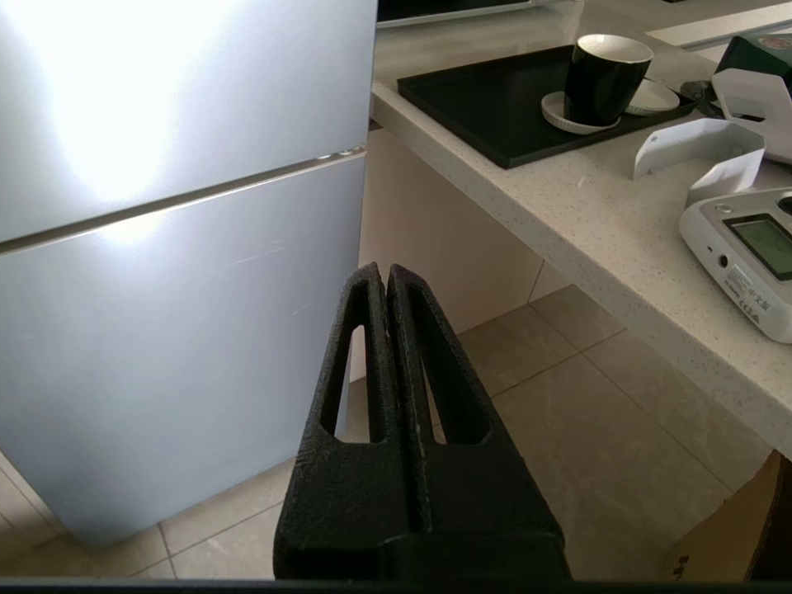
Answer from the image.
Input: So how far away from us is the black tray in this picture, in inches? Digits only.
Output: 29.6
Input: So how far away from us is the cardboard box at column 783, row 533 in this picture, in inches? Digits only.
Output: 32.4
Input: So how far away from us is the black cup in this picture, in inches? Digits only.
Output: 26.1
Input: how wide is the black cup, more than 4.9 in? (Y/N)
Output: N.
